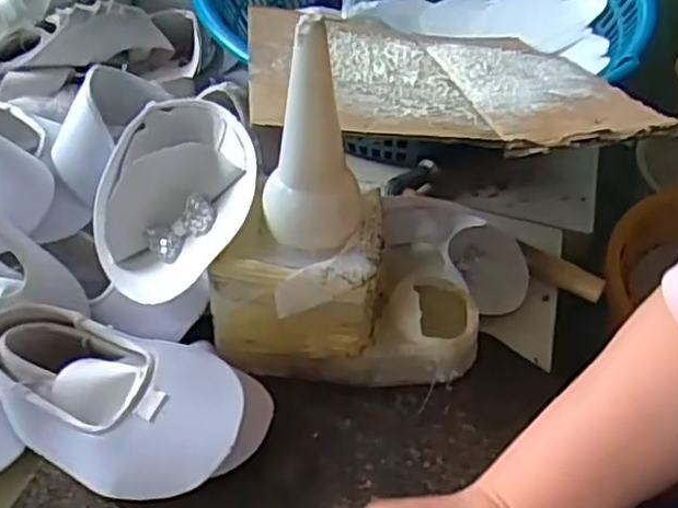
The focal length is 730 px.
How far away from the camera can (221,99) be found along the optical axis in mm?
625

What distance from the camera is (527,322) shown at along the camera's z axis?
0.64 metres

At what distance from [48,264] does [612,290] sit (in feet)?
2.51

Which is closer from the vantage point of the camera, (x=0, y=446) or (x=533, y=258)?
(x=0, y=446)

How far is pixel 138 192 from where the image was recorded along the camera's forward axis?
53.0cm

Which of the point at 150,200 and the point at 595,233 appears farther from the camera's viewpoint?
the point at 595,233

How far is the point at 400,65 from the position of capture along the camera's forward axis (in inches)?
28.66

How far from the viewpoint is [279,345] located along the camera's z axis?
0.54 m

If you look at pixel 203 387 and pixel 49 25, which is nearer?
pixel 203 387

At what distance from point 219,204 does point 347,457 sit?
0.673 ft

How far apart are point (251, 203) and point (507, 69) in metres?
0.34

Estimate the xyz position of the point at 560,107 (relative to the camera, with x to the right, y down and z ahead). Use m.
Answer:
(0.191, -0.126, 0.627)

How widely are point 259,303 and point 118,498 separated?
0.16 m

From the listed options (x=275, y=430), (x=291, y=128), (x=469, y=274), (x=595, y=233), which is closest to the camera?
(x=291, y=128)

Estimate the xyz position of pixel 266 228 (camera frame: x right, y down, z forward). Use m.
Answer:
(-0.051, -0.018, 0.513)

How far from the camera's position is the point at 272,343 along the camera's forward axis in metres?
0.54

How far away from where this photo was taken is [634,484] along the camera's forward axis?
35.5 centimetres

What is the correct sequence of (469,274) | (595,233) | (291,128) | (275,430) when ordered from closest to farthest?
(291,128)
(275,430)
(469,274)
(595,233)

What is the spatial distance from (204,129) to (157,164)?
0.260 feet

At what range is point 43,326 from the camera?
518mm

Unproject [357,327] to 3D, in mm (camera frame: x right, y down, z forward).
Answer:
(13, 53, 522)

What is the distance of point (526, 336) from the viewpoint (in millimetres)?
623

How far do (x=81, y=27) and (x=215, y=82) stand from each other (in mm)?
209
